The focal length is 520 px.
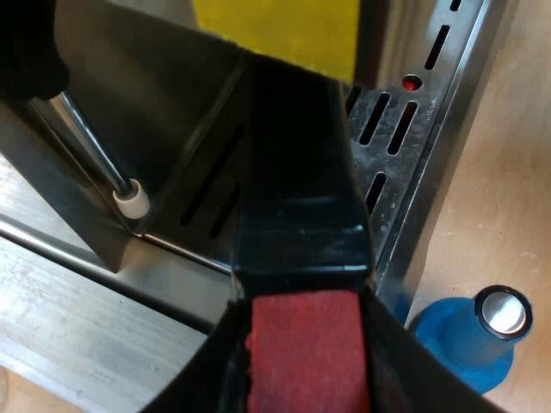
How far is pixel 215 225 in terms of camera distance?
0.251 m

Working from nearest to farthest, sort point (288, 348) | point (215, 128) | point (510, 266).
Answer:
point (288, 348) → point (215, 128) → point (510, 266)

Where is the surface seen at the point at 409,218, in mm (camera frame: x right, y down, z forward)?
(62, -1, 254)

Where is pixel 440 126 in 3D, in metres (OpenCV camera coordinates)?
(0.083, -0.049, 0.276)

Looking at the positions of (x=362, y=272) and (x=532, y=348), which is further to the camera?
(x=532, y=348)

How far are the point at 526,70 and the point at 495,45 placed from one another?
6.6cm

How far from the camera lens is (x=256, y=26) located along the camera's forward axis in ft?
0.243

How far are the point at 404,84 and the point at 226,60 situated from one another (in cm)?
9.9

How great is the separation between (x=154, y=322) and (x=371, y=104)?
15.9cm

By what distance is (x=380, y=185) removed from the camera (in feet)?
0.861

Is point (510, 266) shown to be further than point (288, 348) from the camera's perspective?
Yes

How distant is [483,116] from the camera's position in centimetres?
34.8

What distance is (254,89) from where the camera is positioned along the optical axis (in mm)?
111

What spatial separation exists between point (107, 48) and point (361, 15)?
14.6 cm

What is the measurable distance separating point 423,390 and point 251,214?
1.59 inches

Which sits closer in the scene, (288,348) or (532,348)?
(288,348)

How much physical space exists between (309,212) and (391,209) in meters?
0.167

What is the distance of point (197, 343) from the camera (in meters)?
0.094

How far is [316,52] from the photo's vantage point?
0.072m

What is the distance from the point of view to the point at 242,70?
29.4 cm

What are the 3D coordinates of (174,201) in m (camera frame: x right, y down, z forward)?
(-0.053, -0.009, 0.258)

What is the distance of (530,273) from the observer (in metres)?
0.297

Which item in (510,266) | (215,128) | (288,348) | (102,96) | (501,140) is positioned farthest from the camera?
(501,140)
